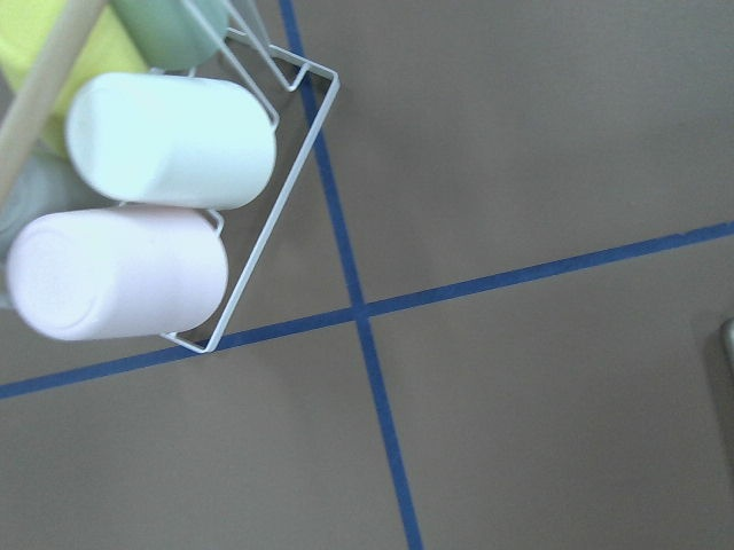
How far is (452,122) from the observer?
39.3 centimetres

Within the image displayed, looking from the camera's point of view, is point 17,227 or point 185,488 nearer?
point 17,227

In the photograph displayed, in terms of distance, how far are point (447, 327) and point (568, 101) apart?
188mm

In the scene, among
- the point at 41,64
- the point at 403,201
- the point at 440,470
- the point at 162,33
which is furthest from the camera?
the point at 403,201

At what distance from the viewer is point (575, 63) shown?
1.289ft

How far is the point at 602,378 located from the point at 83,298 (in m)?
0.320

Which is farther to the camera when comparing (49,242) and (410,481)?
(410,481)

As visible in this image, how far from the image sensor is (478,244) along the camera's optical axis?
0.382 meters

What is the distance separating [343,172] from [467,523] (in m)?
0.261

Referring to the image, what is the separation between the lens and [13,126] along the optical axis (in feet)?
0.729

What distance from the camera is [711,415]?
35.9 cm

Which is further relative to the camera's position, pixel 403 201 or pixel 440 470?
pixel 403 201

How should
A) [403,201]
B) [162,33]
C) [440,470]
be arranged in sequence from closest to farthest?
[162,33]
[440,470]
[403,201]

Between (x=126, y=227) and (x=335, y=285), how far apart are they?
16.7 centimetres

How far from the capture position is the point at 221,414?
0.378 meters

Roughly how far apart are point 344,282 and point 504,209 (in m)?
0.126

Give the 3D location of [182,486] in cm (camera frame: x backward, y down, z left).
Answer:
(-37.4, 14.6, 13.0)

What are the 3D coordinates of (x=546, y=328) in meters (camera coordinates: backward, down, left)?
(-0.372, 0.035, -0.125)

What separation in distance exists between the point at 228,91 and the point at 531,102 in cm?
22.2

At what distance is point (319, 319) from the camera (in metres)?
0.382

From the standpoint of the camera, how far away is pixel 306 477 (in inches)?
14.57

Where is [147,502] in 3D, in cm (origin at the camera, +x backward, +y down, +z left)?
(-37.4, 15.8, 15.5)

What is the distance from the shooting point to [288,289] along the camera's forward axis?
1.267 ft
